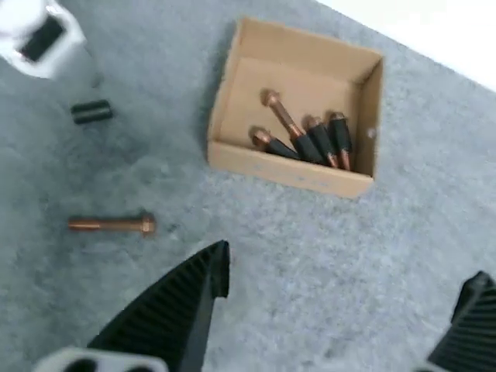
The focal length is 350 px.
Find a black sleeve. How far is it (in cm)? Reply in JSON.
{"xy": [91, 111], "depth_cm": 33.5}
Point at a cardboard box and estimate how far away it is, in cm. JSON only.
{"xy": [287, 170], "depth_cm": 31.7}
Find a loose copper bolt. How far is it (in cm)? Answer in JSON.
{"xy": [112, 225], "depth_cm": 30.6}
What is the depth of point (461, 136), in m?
0.40
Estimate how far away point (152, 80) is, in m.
0.37
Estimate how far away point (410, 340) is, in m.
0.32
